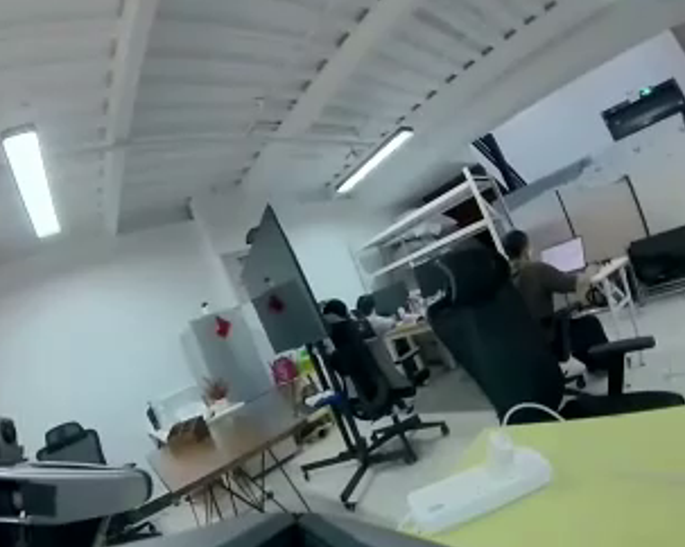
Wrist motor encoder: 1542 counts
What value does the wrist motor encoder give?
The wrist motor encoder reads 1542 counts.
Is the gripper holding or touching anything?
No, the gripper doesn't appear to be holding or touching anything.
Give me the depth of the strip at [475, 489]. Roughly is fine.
About 0.4 m.
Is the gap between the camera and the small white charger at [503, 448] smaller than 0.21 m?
Nope.
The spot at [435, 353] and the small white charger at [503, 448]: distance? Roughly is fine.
About 3.6 m.
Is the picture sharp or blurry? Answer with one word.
Blurry
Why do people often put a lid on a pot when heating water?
A lid keeps the heat in, so the water boils sooner.
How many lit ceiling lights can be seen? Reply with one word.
Two
